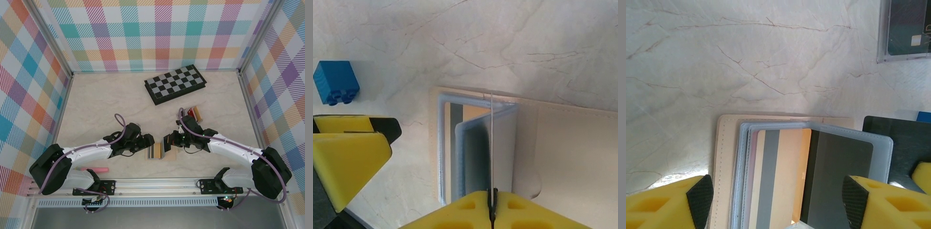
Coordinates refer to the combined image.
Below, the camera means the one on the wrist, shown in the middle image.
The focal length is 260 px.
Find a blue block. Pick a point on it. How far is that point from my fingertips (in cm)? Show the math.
Where the fingertips would meet: pixel (492, 206), depth ≈ 9.3 cm
Blue block: pixel (335, 80), depth ≈ 28.1 cm
Ahead = object depth - fingertip depth = 28.1 - 9.3 = 18.8 cm
Right of the fingertips ≈ -16.9 cm
Down from the fingertips ≈ -6.5 cm
Straight-line distance = √(ahead² + right² + down²) = √(18.8² + (-16.9)² + (-6.5)²) = 26.1 cm
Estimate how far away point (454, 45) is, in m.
0.20
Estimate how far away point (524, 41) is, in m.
0.16
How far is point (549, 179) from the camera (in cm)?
16.1
